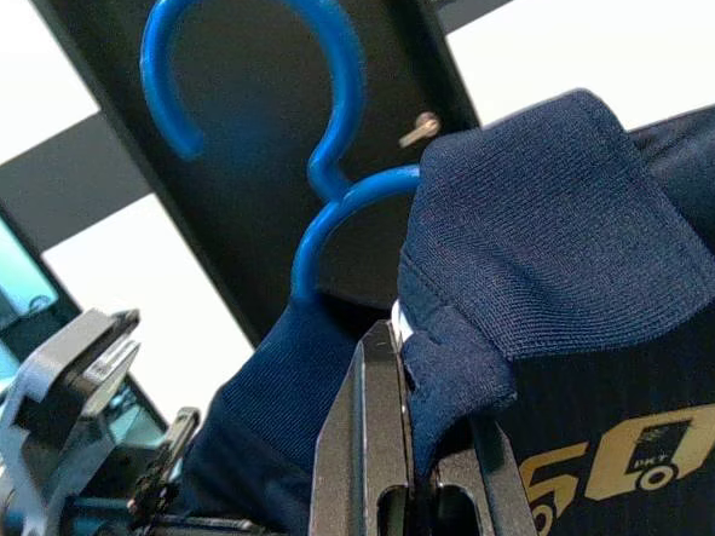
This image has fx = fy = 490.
I want to know how far the spot at (69,16) is from the camera. Report lengths in cm.
Answer: around 94.0 cm
Estimate the distance between the camera and the spot at (297,374). Report lengths in cm.
Answer: around 13.0 cm
distance camera the spot at (655,288)
Report lengths in cm.
Answer: around 7.6 cm
What depth does the camera see the spot at (386,396) at (cm)?
Answer: around 7.6 cm
10 cm — is the spot at (438,503) closer than that to the camera? (Y/N)
Answer: Y
Tell me how much more distant the spot at (687,149) is than the spot at (511,460). Report lengths in cm.
Answer: around 2.0 cm
